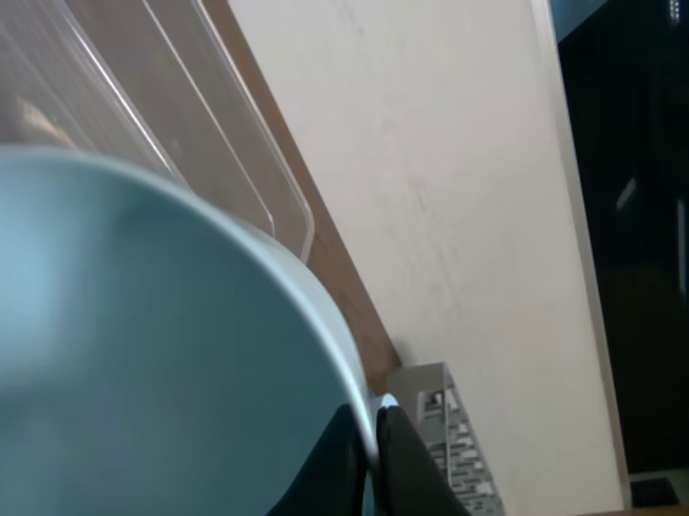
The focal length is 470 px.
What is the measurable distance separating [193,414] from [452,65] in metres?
0.582

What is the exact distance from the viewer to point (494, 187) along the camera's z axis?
2.236 feet

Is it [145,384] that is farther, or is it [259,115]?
[259,115]

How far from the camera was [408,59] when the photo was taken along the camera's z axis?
0.599 metres

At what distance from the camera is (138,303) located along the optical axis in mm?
119

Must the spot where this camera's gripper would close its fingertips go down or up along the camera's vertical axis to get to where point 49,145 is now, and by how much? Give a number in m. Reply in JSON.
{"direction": "up", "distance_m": 0.104}

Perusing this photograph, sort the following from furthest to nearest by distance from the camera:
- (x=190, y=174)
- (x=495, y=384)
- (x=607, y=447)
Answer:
1. (x=607, y=447)
2. (x=495, y=384)
3. (x=190, y=174)

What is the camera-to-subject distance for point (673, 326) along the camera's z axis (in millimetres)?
1551

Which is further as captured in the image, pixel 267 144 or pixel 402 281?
pixel 402 281

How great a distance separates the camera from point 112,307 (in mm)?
119

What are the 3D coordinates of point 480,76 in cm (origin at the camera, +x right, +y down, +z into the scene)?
(17.9, -23.8, 60.0)

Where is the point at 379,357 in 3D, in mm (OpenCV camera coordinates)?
(61, 168, 785)

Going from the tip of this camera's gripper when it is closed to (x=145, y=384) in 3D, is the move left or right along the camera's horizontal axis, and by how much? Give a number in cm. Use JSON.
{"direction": "left", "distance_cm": 5.8}

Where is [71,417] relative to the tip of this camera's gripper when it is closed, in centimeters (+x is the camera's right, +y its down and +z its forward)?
(-7.5, 0.7, 2.9)

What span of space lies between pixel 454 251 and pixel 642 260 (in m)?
1.083

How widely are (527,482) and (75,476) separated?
3.901ft

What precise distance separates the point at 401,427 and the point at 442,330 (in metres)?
0.788

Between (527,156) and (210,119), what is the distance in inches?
18.58

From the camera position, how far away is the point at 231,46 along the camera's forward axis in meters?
0.586

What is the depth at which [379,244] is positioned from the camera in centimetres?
75.7

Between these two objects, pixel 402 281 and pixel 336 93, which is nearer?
pixel 336 93

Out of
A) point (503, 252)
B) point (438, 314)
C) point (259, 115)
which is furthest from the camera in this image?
point (438, 314)

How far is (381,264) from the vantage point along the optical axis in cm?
77.8

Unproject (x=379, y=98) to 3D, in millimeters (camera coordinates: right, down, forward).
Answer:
(49, -217, 630)

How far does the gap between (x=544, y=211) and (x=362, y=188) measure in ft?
0.923

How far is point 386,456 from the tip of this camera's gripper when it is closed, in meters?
0.024

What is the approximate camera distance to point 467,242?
2.422 ft
